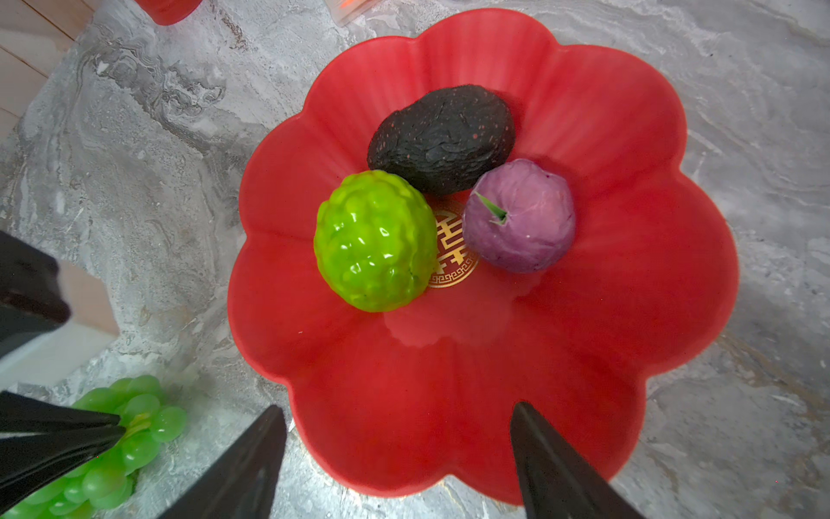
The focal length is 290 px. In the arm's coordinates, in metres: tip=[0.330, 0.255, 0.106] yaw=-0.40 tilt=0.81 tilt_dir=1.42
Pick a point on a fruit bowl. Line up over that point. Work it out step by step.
Fruit bowl: pixel (448, 405)
Spot straight below the gripper: (432, 397)
Gap right in the picture: about 0.008 m
Gap up in the picture: about -0.003 m
Picture right, in the arm's axes = (cos(yaw), sin(yaw)) = (cos(-0.40), sin(-0.40)) = (0.921, -0.389)
Picture up, in the arm's axes = (-sin(yaw), cos(yaw)) = (0.389, 0.921)
Move = gap right * picture right + gap up * picture up = 0.008 * (0.921, -0.389) + (-0.003) * (0.389, 0.921) = (0.006, -0.006) m
New position = tip + move = (0.330, 0.255) + (0.006, -0.006) = (0.336, 0.249) m
Distance to move = sqrt(0.006^2 + (-0.006)^2) = 0.008 m
Lined up to begin with (within 0.02 m)? 0.008 < 0.02, so yes
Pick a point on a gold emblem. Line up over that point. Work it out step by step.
Gold emblem: pixel (451, 251)
Spot straight below the gripper: (432, 397)
Gap right in the picture: about 0.012 m
Gap up in the picture: about 0.084 m
Picture right, in the arm's axes = (cos(yaw), sin(yaw)) = (cos(-0.40), sin(-0.40)) = (0.921, -0.389)
Picture up, in the arm's axes = (-sin(yaw), cos(yaw)) = (0.389, 0.921)
Move = gap right * picture right + gap up * picture up = 0.012 * (0.921, -0.389) + 0.084 * (0.389, 0.921) = (0.044, 0.073) m
New position = tip + move = (0.330, 0.255) + (0.044, 0.073) = (0.374, 0.328) m
Distance to move = sqrt(0.044^2 + 0.073^2) = 0.085 m
Lined up to begin with (within 0.02 m)? 0.085 >= 0.02, so no
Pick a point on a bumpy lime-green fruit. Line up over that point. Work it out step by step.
Bumpy lime-green fruit: pixel (375, 240)
Spot straight below the gripper: (432, 397)
Gap right in the picture: about -0.019 m
Gap up in the picture: about 0.069 m
Picture right, in the arm's axes = (cos(yaw), sin(yaw)) = (cos(-0.40), sin(-0.40)) = (0.921, -0.389)
Picture up, in the arm's axes = (-sin(yaw), cos(yaw)) = (0.389, 0.921)
Move = gap right * picture right + gap up * picture up = -0.019 * (0.921, -0.389) + 0.069 * (0.389, 0.921) = (0.009, 0.071) m
New position = tip + move = (0.330, 0.255) + (0.009, 0.071) = (0.339, 0.326) m
Distance to move = sqrt(0.009^2 + 0.071^2) = 0.072 m
Lined up to begin with (within 0.02 m)? 0.072 >= 0.02, so no
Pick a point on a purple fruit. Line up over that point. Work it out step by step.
Purple fruit: pixel (521, 216)
Spot straight below the gripper: (432, 397)
Gap right in the picture: about 0.050 m
Gap up in the picture: about 0.081 m
Picture right, in the arm's axes = (cos(yaw), sin(yaw)) = (cos(-0.40), sin(-0.40)) = (0.921, -0.389)
Picture up, in the arm's axes = (-sin(yaw), cos(yaw)) = (0.389, 0.921)
Move = gap right * picture right + gap up * picture up = 0.050 * (0.921, -0.389) + 0.081 * (0.389, 0.921) = (0.078, 0.055) m
New position = tip + move = (0.330, 0.255) + (0.078, 0.055) = (0.408, 0.310) m
Distance to move = sqrt(0.078^2 + 0.055^2) = 0.095 m
Lined up to begin with (within 0.02 m)? 0.095 >= 0.02, so no
